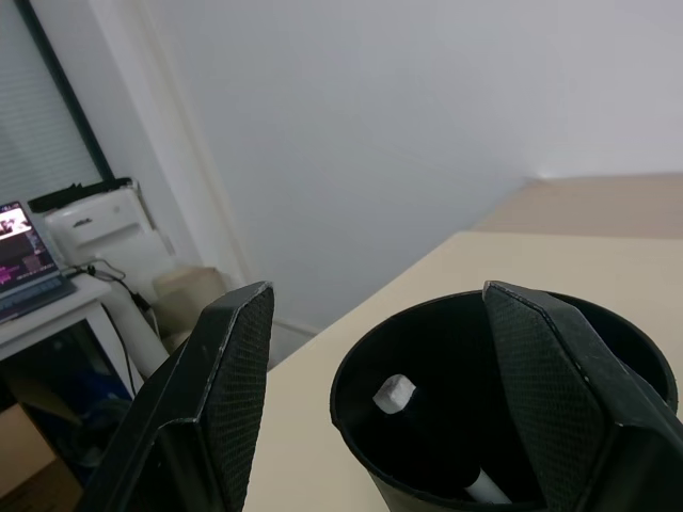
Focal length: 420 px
Operator: farther from camera: the spot at pixel [4, 320] than the spot at pixel [94, 30]? (yes/no)
Robot: No
Operator: farther from camera: the spot at pixel [63, 297] than the spot at pixel [162, 171]? (yes/no)
Robot: No
Operator: farther from camera: the spot at pixel [162, 49] than the spot at pixel [84, 317]? (yes/no)
Robot: Yes
